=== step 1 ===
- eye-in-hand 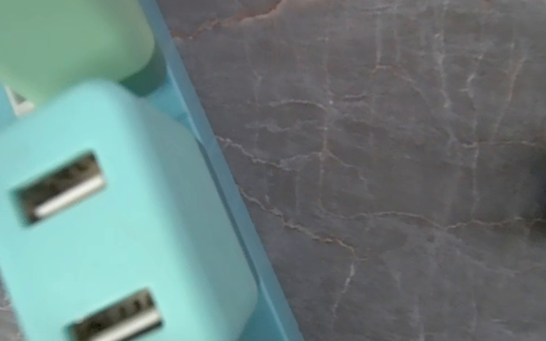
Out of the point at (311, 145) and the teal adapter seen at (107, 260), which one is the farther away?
The point at (311, 145).
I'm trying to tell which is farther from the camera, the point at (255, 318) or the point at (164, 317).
The point at (255, 318).
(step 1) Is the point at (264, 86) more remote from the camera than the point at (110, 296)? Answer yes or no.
Yes.
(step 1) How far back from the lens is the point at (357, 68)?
Approx. 12.5 centimeters.
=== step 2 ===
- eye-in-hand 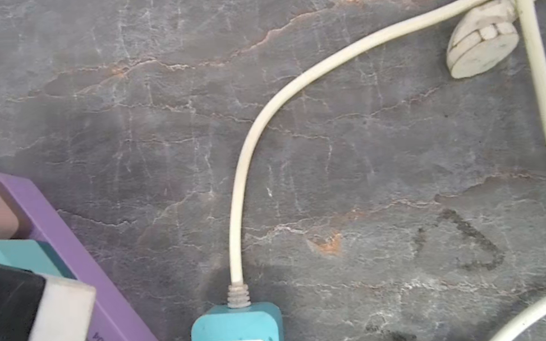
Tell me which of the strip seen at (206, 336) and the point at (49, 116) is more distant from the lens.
The point at (49, 116).
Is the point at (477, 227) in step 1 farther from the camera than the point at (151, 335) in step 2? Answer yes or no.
No.
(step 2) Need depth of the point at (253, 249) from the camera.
Approx. 23.6 centimeters.
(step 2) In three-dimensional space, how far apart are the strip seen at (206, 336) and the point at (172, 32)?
Approx. 19.0 centimeters.
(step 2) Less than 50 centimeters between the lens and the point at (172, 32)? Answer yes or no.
Yes.
